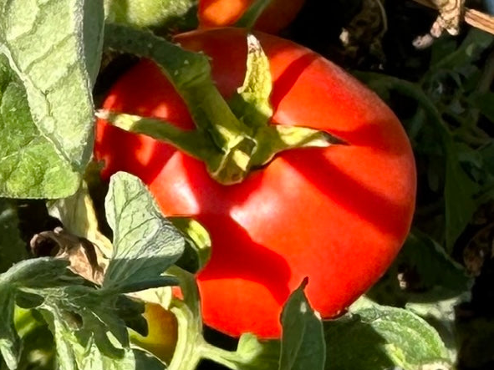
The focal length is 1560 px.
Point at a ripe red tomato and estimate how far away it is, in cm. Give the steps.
Pixel: (281, 195)
Edge pixels: (130, 70), (386, 268)
Size in the image = sqrt((386 - 130)**2 + (268 - 70)**2) = 324 px
Real size ~ 7.4 cm
Depth = focal length * real size / size in the image = 1560 * 7.4 / 324 = 35.6 cm
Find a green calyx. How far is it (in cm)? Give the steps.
Pixel: (211, 113)
Edge pixels: (107, 44), (326, 146)
Size in the image = sqrt((326 - 107)**2 + (146 - 44)**2) = 242 px
Real size ~ 5.3 cm
Depth = focal length * real size / size in the image = 1560 * 5.3 / 242 = 34.2 cm
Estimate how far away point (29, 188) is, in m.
0.316
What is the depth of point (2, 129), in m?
0.313
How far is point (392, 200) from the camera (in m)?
0.361
